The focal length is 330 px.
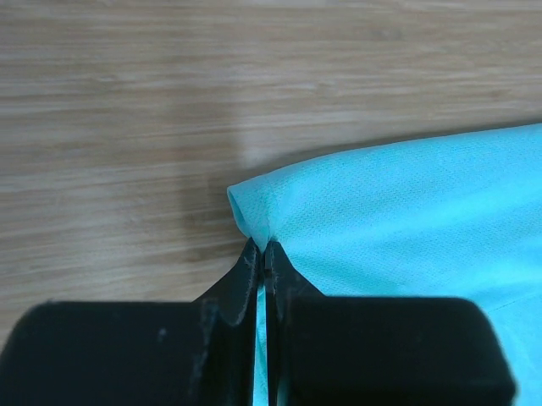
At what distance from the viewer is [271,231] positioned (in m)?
0.14

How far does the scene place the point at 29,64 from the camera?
0.11m

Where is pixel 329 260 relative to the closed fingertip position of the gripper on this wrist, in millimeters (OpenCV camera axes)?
(30, 8, 5)

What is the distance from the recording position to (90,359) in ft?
0.10

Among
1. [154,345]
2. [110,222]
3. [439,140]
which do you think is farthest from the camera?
[439,140]

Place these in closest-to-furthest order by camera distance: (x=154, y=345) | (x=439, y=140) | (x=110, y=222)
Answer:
(x=154, y=345) → (x=110, y=222) → (x=439, y=140)

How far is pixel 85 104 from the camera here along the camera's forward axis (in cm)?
11.9

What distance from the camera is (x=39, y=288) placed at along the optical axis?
134 millimetres

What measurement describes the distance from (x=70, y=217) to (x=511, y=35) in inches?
8.27

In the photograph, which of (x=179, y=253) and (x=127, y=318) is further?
(x=179, y=253)

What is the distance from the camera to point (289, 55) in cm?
13.1

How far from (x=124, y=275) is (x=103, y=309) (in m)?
0.12

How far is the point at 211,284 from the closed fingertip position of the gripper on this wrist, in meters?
0.03

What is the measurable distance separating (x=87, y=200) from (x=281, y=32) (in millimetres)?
100

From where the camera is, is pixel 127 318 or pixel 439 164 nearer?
pixel 127 318

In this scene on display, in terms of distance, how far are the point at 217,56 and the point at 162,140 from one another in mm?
39

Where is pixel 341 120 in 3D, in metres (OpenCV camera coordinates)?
(0.031, -0.037, 0.145)

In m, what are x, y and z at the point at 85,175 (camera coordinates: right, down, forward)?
(-0.071, -0.011, 0.126)

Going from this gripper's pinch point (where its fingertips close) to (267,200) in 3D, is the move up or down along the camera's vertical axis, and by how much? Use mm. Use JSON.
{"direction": "up", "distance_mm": 20}

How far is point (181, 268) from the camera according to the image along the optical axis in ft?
0.48

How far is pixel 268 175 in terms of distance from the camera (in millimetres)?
140

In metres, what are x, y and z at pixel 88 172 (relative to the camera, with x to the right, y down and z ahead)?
(-0.070, -0.013, 0.126)

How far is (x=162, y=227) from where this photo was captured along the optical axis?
140 millimetres

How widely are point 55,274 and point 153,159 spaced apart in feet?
0.20

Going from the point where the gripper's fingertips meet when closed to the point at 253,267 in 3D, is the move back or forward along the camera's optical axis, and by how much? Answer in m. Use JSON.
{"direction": "back", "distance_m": 0.043}
